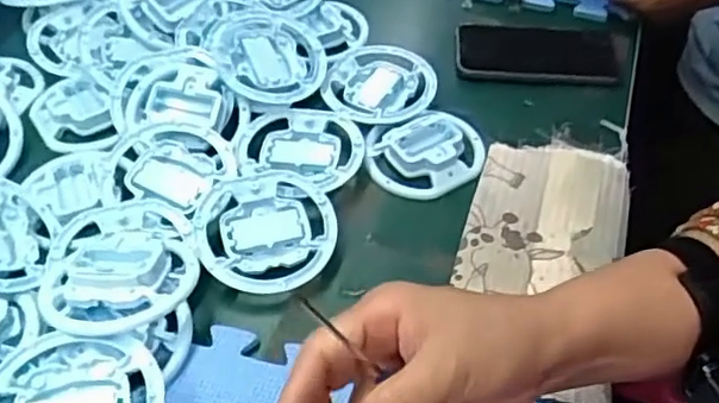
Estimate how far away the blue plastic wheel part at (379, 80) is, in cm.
65.5
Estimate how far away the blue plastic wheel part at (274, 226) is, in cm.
54.0
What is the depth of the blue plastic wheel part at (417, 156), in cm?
61.0
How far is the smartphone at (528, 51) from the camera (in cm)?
70.5
